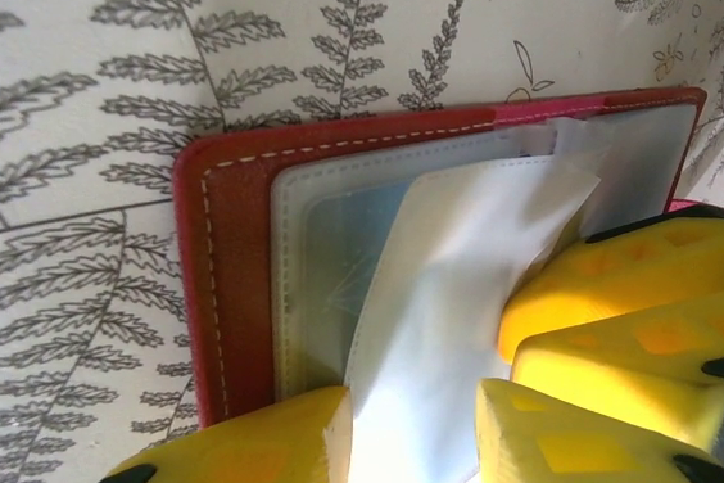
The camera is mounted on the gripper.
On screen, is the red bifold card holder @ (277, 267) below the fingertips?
No.
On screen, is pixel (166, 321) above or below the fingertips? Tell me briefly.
In the picture, pixel (166, 321) is above the fingertips.
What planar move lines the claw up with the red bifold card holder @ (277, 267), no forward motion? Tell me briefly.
About 21 mm to the left and 33 mm up.
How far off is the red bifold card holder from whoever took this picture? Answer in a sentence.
It's 75 mm away.
